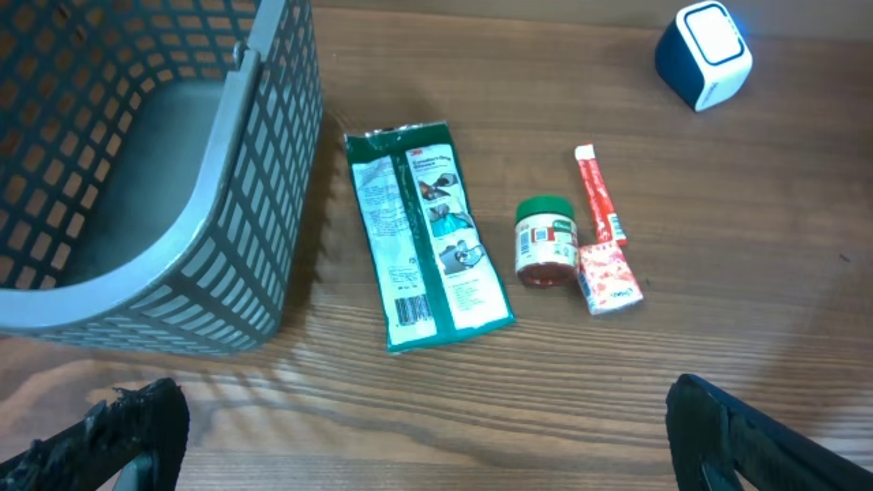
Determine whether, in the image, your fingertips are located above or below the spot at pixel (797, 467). In the image, the fingertips are above the spot at pixel (797, 467).
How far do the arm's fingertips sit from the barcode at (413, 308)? Measured at the fingertips, my distance to the barcode at (413, 308) is 38.0 cm.
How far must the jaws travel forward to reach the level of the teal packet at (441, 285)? To be level with the teal packet at (441, 285), the gripper must still advance 34.7 cm.
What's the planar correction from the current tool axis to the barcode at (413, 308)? Aligning the claw with the barcode at (413, 308) in the gripper's own frame takes 2.5 cm to the left and 19.6 cm down.
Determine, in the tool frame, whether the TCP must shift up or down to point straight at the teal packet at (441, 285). For pointing at the teal packet at (441, 285), the required vertical shift in the gripper's own frame is down.
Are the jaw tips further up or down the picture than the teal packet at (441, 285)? The jaw tips are further down in the picture.
